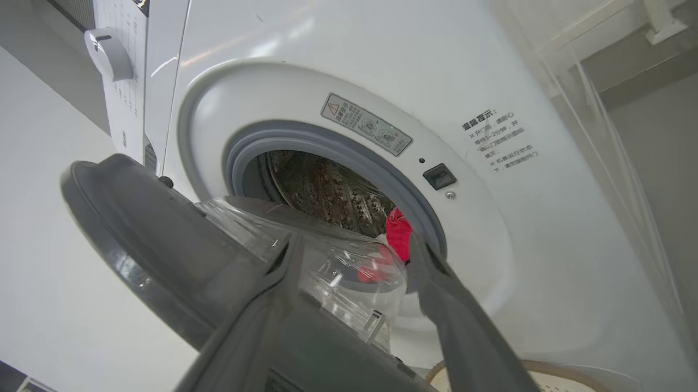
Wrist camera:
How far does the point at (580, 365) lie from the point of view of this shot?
Approximately 33 centimeters.
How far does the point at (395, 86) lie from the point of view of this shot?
Approximately 18 centimeters.
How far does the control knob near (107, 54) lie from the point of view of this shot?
Approximately 26 centimeters.
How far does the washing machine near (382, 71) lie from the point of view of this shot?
Approximately 17 centimeters.
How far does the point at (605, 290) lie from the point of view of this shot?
Approximately 23 centimeters.
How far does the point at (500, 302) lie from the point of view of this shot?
Approximately 30 centimeters.
